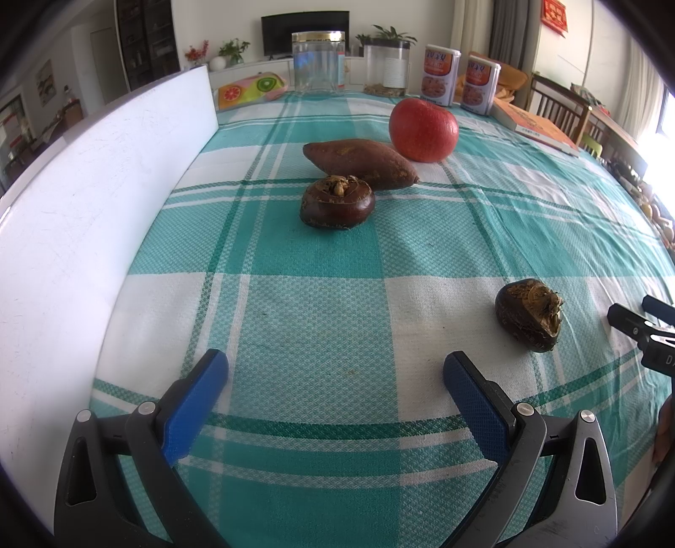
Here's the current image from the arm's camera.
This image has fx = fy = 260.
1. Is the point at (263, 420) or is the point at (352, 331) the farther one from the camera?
The point at (352, 331).
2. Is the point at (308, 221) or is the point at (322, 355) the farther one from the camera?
The point at (308, 221).
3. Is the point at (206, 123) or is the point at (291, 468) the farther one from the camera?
The point at (206, 123).
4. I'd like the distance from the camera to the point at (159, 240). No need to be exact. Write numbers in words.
Sixteen centimetres.
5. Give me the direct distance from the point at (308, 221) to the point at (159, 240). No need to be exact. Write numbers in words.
Eleven centimetres.
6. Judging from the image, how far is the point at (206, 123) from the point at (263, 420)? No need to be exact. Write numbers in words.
Thirty-two centimetres.
